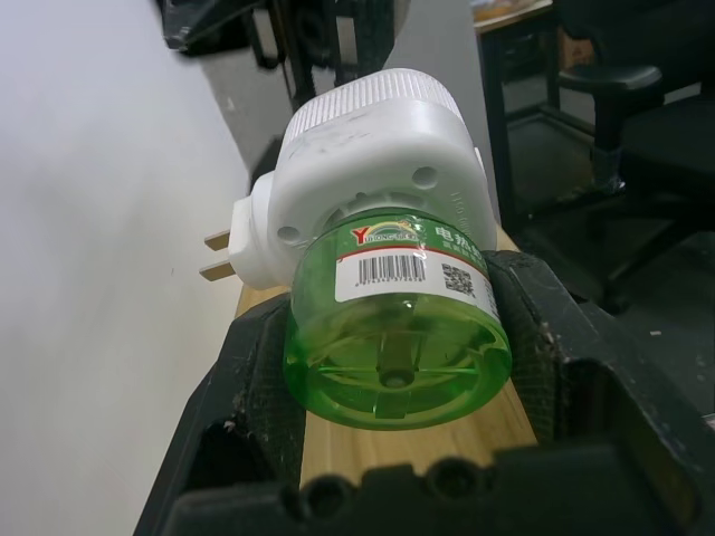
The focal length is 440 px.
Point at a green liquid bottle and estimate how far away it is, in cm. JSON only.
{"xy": [398, 346], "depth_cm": 7.6}
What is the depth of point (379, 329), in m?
0.074
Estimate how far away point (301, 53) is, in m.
0.160
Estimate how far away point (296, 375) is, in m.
0.079
